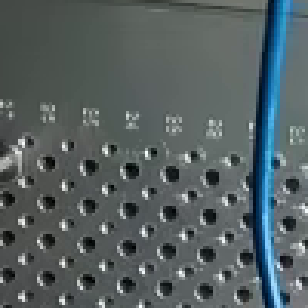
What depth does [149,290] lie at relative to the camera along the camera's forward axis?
18.83 inches

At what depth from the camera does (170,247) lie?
18.75 inches

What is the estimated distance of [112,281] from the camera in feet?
1.576

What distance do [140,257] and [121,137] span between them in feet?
0.203

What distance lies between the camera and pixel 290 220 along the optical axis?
18.30 inches

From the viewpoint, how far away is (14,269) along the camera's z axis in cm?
48.6

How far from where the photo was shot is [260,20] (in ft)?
1.451

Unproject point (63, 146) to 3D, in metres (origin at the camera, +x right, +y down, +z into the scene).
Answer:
(-0.044, -0.003, 0.470)

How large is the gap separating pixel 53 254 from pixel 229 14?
149 mm

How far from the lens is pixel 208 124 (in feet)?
1.499

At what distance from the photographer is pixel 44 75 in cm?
46.4

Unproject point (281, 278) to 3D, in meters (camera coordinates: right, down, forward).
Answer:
(0.064, 0.063, 0.468)

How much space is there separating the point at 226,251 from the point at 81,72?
0.366 ft

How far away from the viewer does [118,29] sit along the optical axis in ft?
1.490

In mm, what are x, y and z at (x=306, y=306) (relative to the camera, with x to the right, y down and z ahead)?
(77, 78, 468)
